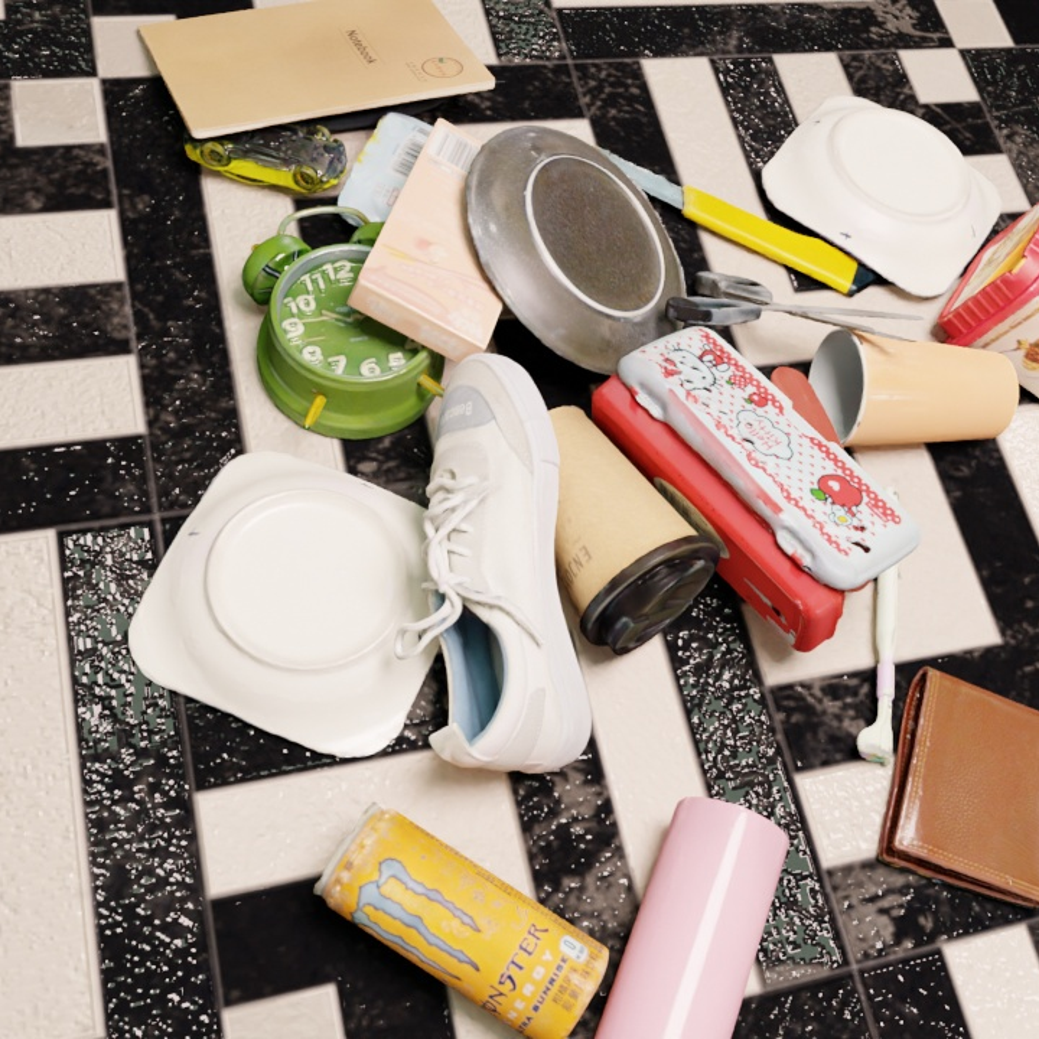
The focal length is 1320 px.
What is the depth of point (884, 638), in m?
0.82
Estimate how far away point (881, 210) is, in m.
0.96
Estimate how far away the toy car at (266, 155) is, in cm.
87.3
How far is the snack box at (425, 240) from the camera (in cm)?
81.4
